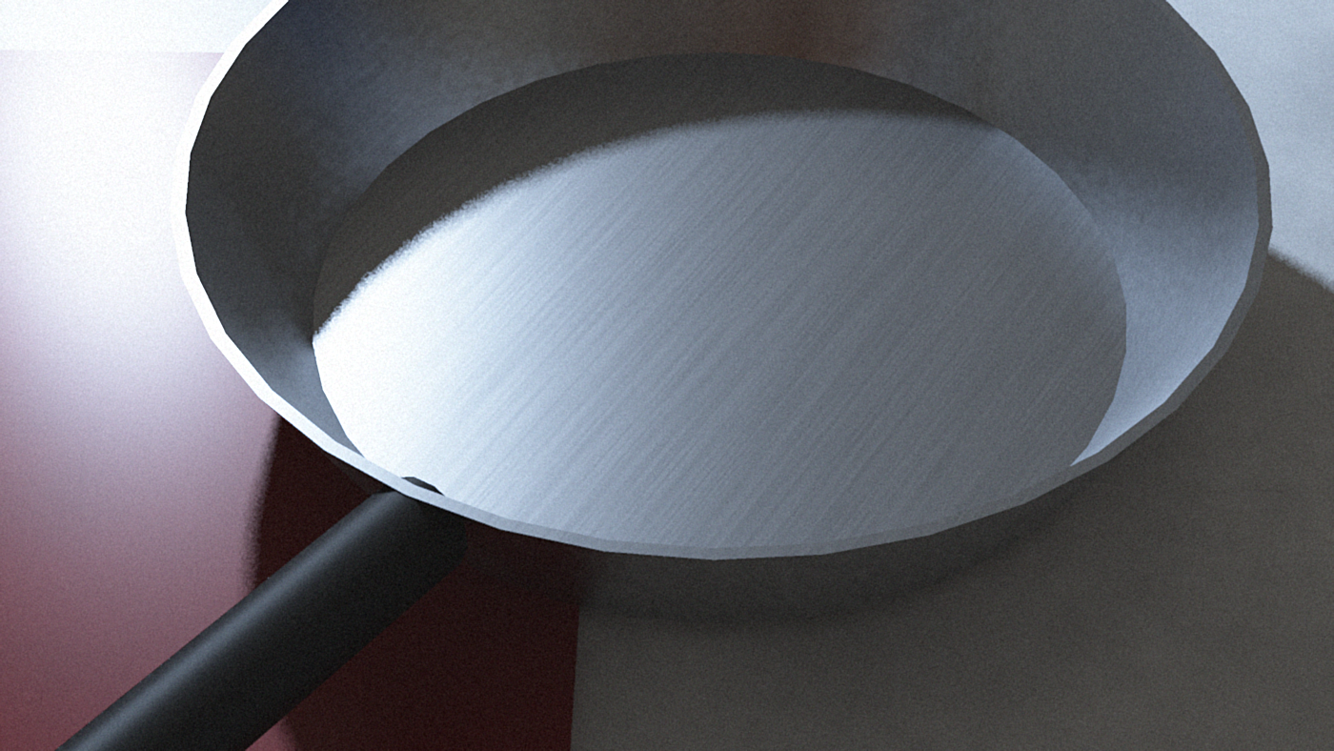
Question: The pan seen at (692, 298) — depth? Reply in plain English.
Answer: From the look of it, the pan seen at (692, 298) is 673 millimeters from the camera.

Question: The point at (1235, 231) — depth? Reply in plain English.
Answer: From the look of it, the point at (1235, 231) is 637 millimeters from the camera.

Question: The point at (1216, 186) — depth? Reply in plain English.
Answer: From the look of it, the point at (1216, 186) is 654 millimeters from the camera.

